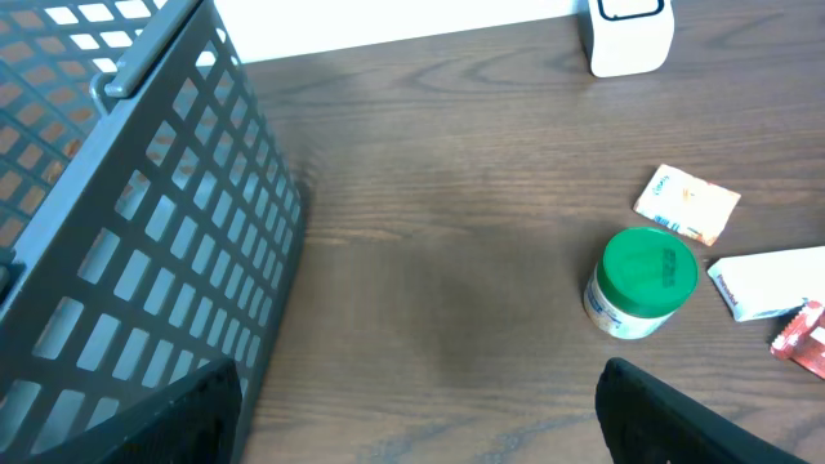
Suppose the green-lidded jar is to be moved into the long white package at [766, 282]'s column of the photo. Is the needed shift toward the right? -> yes
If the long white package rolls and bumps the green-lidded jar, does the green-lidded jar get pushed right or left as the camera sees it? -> left
